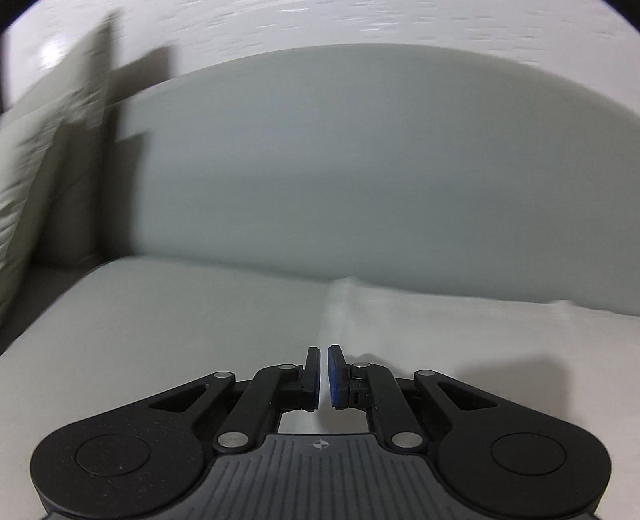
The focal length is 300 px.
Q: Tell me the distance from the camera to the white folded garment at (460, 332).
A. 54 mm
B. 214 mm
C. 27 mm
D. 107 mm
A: B
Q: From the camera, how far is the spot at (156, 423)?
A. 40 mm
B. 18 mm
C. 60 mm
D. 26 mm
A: C
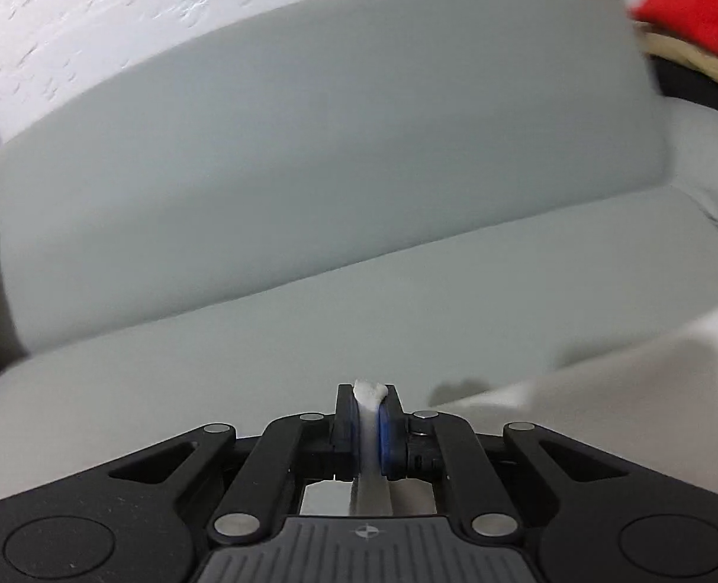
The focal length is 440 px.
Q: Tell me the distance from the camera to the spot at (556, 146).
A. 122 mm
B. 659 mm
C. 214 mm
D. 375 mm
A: D
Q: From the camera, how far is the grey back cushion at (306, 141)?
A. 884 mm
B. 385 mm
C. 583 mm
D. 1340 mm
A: B
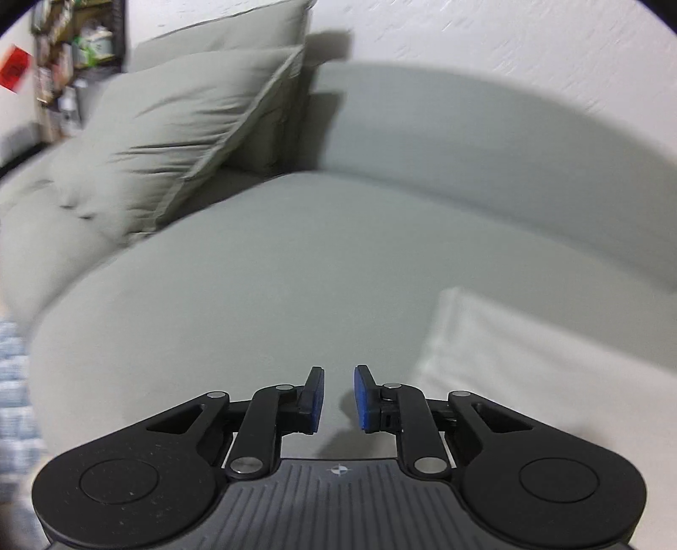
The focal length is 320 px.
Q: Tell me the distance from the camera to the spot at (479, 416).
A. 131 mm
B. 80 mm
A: B
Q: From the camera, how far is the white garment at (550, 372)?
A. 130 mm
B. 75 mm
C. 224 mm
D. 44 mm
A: C
